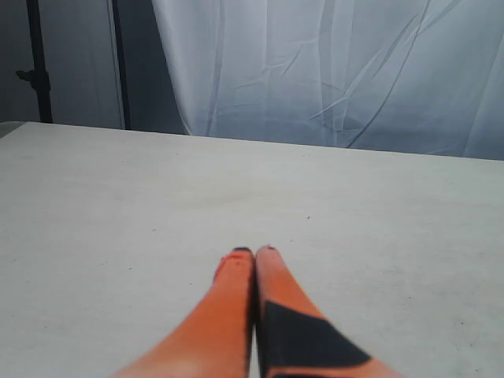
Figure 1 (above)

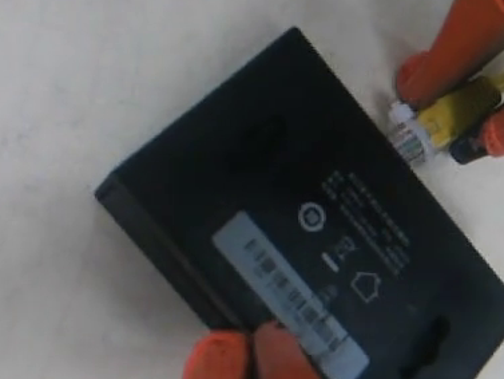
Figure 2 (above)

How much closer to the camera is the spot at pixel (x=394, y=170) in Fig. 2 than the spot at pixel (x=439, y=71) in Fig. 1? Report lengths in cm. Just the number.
56.2
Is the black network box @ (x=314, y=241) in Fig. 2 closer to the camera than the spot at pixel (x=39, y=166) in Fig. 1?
yes
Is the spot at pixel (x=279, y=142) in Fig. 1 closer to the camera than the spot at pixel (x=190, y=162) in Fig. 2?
no
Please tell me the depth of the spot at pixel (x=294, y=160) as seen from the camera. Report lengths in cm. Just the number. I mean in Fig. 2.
13.2
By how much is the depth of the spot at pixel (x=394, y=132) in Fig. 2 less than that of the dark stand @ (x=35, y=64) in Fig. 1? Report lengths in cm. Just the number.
55.5
